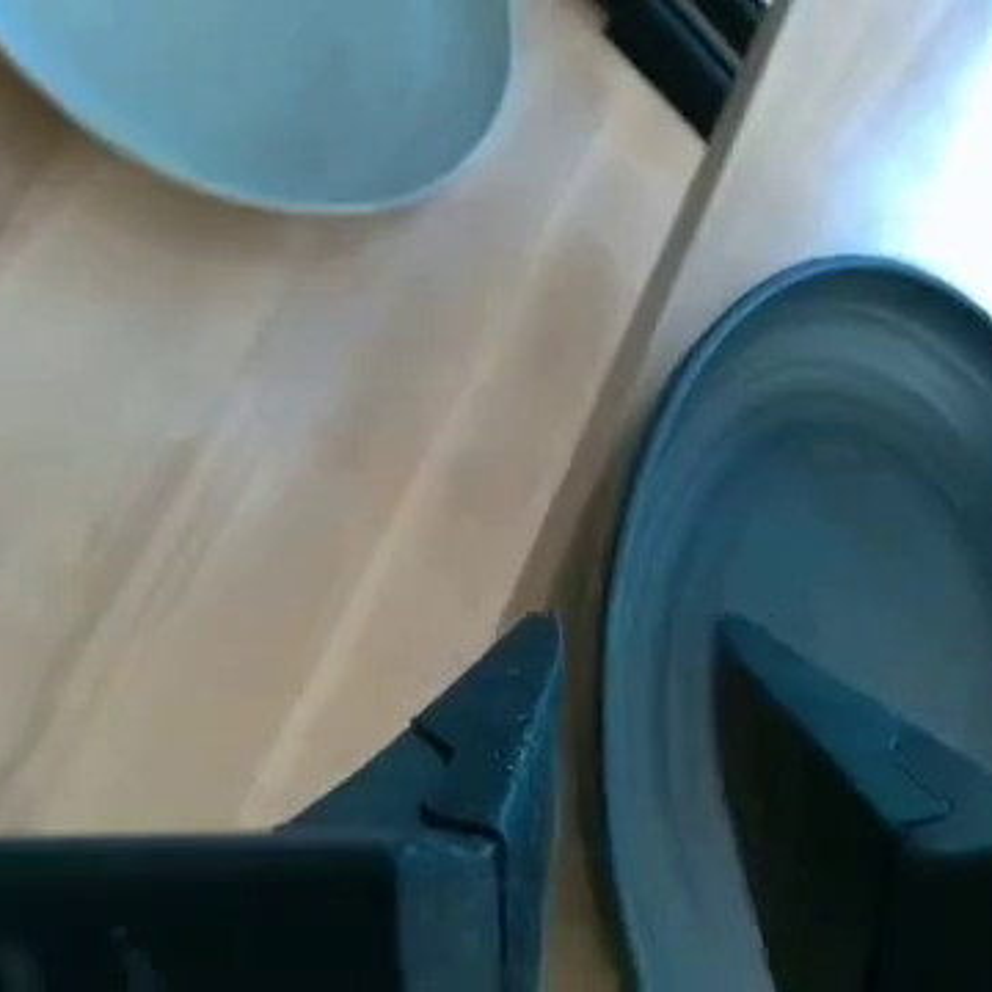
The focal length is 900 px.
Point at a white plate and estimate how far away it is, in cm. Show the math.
Position in the image: (307, 106)
Opposite edges: (62, 106), (500, 106)
Span in pixels = 500 − 62 = 438 px
Real span ≈ 15.0 cm
Depth = focal length × real span ÷ span in pixels = 900 × 15.0 ÷ 438 = 30.8 cm
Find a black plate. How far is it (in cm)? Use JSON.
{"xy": [869, 500], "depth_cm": 21.4}
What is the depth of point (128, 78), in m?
0.28
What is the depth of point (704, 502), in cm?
18.1
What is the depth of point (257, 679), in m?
0.27
